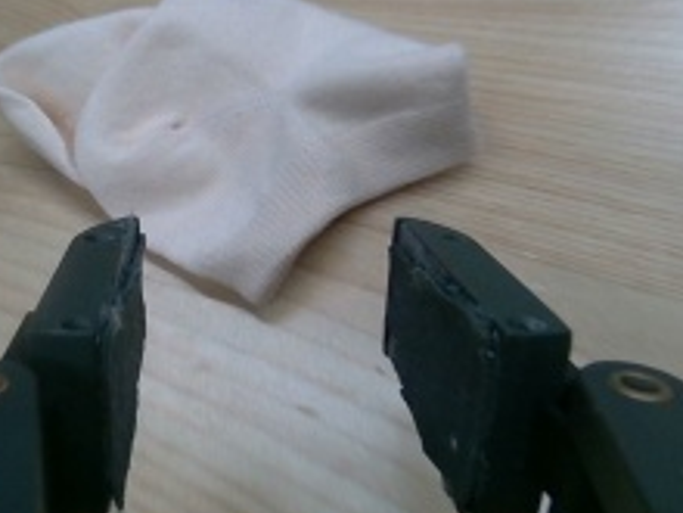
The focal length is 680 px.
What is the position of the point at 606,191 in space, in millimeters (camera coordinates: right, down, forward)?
(57, -15, 162)

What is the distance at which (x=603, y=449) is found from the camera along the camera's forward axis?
0.068m

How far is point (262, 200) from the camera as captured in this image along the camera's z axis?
0.512 feet

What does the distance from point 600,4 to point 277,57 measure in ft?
0.286

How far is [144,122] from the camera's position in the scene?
0.167 metres

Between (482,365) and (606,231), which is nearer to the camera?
(482,365)

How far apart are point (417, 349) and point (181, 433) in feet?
0.229

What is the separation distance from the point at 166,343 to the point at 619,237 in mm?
101

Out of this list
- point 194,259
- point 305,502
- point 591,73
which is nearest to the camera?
point 305,502

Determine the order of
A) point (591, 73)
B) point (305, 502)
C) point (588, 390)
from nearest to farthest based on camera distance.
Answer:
point (588, 390) < point (305, 502) < point (591, 73)

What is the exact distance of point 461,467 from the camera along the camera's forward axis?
0.083m

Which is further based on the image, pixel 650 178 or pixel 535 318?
pixel 650 178

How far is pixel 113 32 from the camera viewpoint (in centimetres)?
17.4

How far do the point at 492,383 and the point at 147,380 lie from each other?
0.308 feet

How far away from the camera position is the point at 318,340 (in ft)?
0.489

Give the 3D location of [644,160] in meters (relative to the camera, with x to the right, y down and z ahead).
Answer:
(0.066, -0.022, 0.165)

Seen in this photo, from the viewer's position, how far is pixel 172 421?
0.467 feet

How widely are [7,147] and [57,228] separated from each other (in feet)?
0.128

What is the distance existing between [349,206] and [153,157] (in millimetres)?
50

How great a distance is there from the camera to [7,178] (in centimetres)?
18.2

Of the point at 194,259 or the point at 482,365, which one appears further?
the point at 194,259

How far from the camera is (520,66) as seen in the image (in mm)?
182

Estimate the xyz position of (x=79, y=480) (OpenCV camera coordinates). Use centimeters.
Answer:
(-2.9, 2.5, 7.2)
